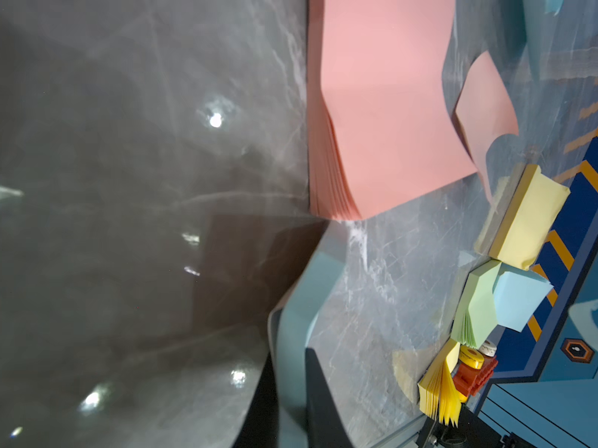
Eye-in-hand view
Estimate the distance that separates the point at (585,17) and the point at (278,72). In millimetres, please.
The distance is about 354 mm.

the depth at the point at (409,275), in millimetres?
Roughly 176 mm.

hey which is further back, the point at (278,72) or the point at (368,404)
I think the point at (368,404).

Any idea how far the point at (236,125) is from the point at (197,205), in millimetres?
Approximately 24 mm.

